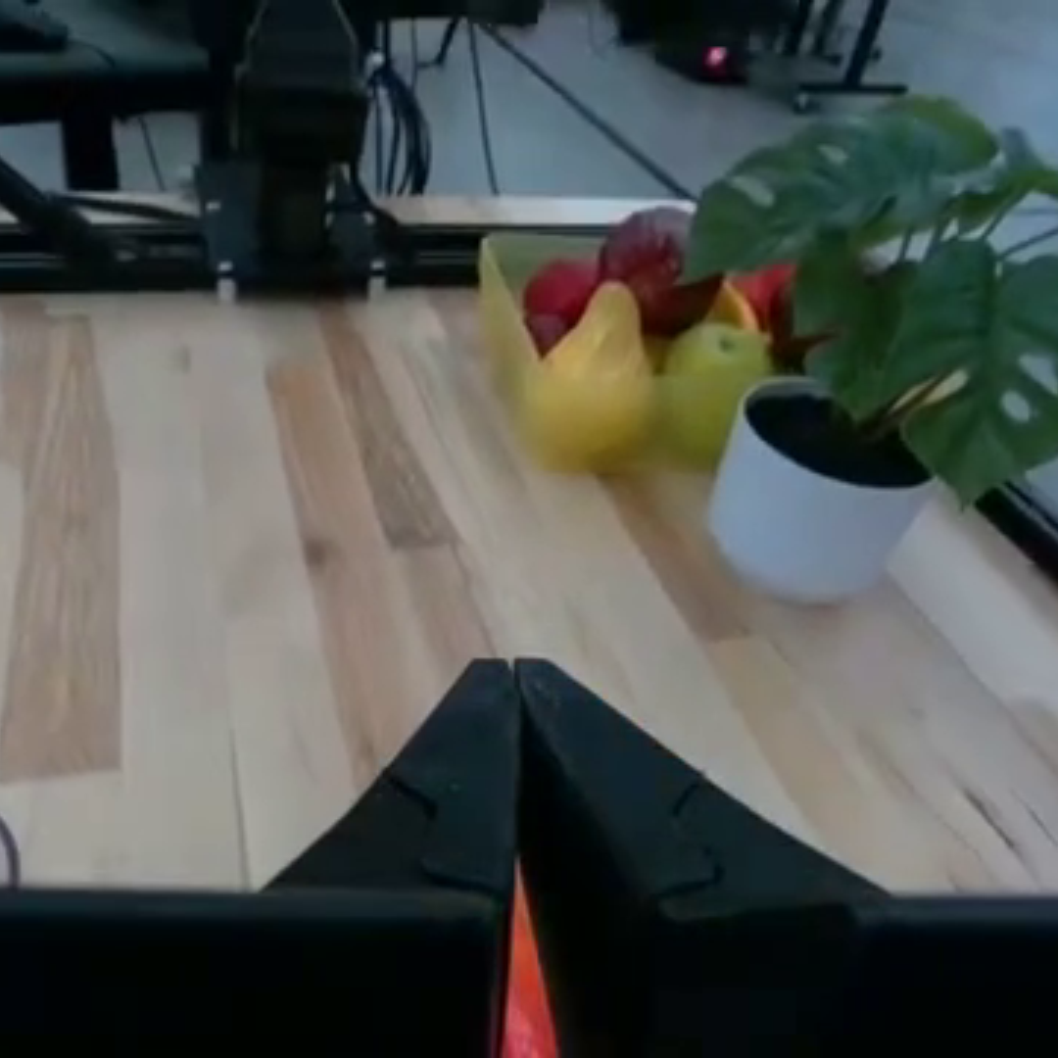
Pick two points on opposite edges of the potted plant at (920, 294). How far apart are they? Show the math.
Actual size ≈ 16.1 cm
Edges: (838, 117), (1006, 480)
Apparent size = √((1006 − 838)² + (480 − 117)²) = 400 px
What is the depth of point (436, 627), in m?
0.447
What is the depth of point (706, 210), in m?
0.411
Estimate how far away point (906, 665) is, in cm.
46.0
